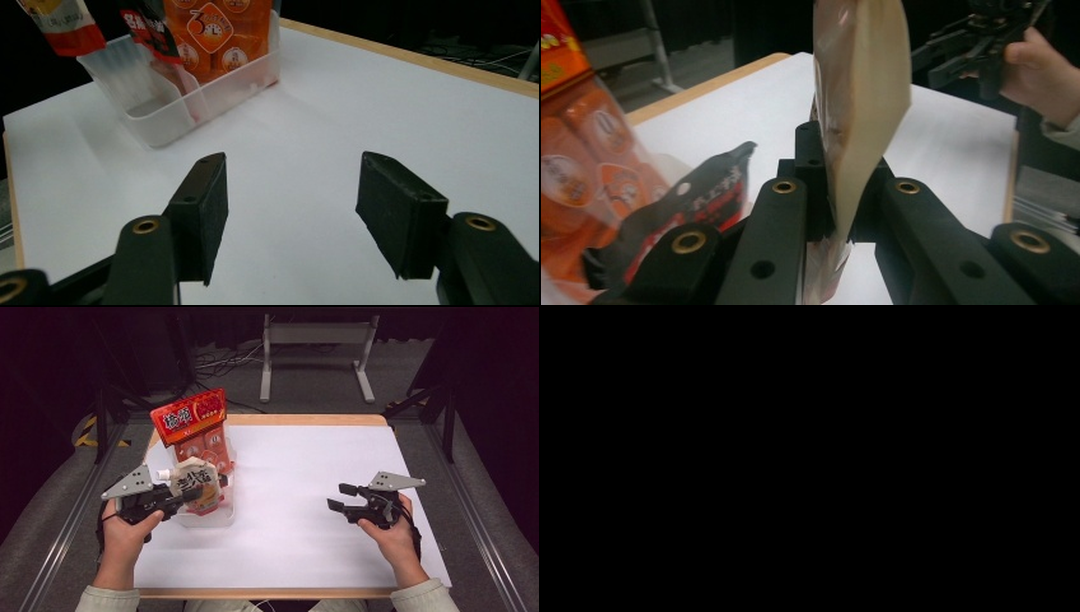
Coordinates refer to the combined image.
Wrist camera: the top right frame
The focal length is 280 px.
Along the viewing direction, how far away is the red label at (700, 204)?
16.9 centimetres

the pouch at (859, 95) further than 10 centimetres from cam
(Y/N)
N

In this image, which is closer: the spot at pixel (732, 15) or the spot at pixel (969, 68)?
The spot at pixel (969, 68)

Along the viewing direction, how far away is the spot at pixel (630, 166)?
23.3 centimetres

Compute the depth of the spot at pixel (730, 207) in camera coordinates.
19.7 centimetres

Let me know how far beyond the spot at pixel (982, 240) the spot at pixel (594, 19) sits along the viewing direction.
149.4 centimetres

